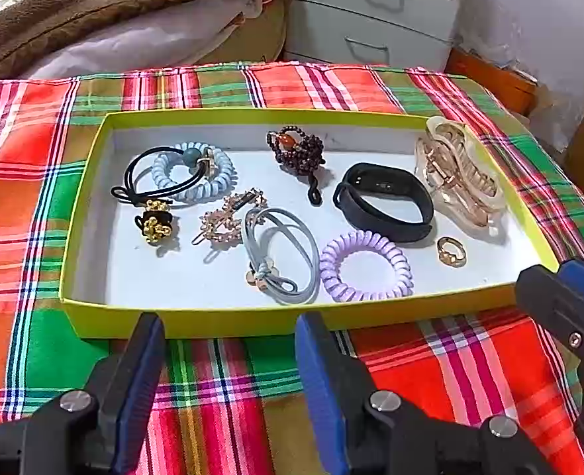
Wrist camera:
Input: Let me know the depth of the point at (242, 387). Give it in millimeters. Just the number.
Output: 177
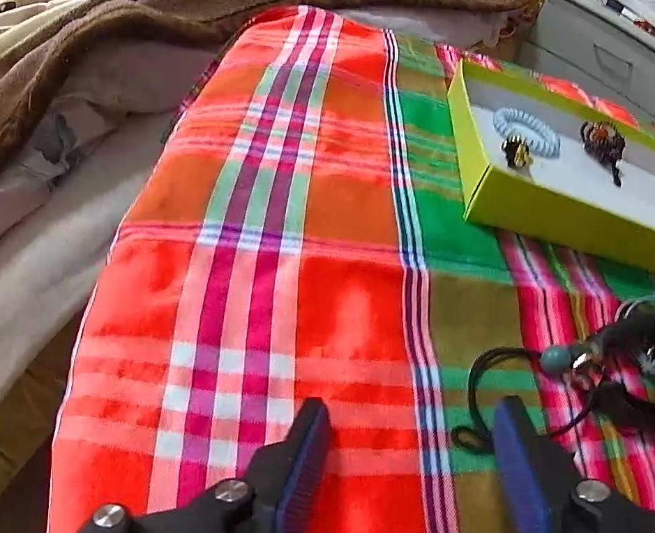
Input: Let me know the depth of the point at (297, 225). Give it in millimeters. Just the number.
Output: 183
